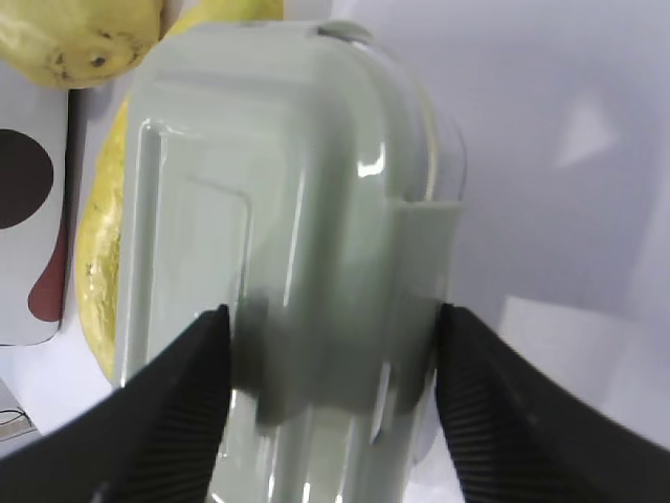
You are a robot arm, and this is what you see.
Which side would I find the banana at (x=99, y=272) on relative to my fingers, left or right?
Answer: Left
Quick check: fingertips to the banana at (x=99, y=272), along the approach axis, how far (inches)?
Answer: 4 in
